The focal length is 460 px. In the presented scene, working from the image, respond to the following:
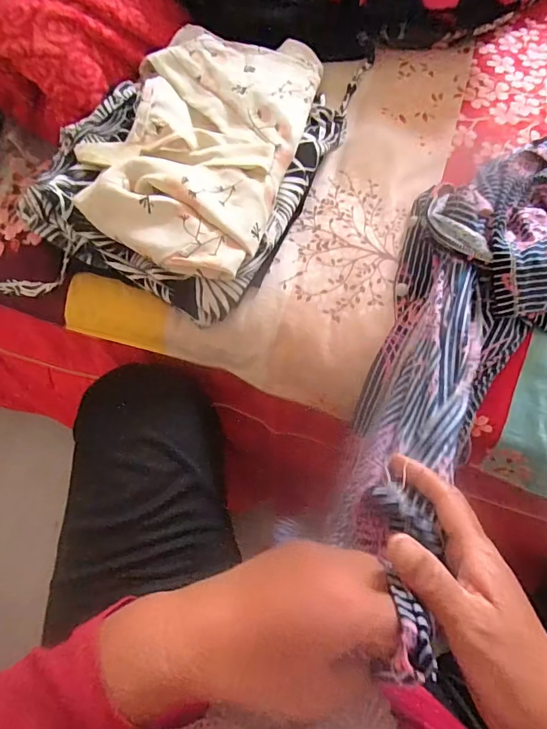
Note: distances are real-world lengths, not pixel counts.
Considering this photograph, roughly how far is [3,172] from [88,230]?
176mm

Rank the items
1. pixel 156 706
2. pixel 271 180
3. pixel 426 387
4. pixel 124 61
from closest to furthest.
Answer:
1. pixel 156 706
2. pixel 426 387
3. pixel 271 180
4. pixel 124 61

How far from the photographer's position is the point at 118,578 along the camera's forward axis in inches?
15.19

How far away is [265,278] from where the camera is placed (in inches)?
17.70

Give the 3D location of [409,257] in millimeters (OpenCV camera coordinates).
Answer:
(136, -107, 456)

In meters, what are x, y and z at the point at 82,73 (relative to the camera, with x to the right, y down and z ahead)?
(-0.190, -0.289, 0.454)

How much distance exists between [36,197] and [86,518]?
294mm

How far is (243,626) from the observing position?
0.724 feet

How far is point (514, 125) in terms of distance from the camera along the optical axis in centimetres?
52.4

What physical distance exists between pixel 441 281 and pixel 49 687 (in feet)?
1.271

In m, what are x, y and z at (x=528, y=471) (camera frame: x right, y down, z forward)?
(0.239, 0.100, 0.428)

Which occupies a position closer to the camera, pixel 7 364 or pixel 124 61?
pixel 124 61

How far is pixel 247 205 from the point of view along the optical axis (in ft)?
1.395

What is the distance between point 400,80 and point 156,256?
40.0 cm

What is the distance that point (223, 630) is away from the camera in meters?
0.220

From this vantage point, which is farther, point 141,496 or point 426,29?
point 426,29

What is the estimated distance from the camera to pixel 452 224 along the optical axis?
41.5 cm

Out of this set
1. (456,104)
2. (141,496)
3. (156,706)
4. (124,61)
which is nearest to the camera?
(156,706)

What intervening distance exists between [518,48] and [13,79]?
60.5 centimetres

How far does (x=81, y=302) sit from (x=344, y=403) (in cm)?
28.9

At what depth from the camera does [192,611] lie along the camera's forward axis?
232 mm

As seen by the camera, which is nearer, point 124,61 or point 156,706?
point 156,706

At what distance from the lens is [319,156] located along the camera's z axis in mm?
483
